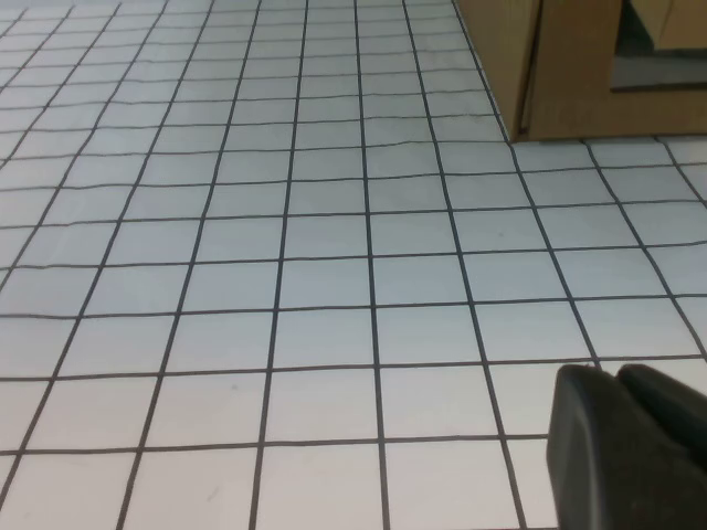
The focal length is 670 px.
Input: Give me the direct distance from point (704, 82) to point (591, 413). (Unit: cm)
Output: approx. 39.5 cm
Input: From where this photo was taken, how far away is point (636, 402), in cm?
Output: approx. 10.1 cm
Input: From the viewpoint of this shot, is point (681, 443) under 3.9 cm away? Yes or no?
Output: no
